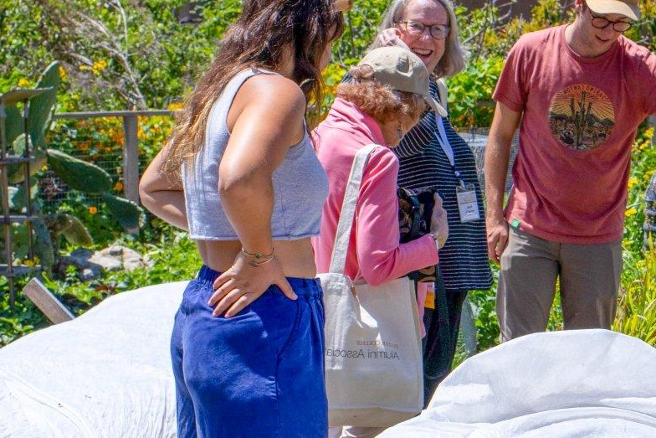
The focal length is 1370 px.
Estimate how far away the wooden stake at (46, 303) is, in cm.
505.5
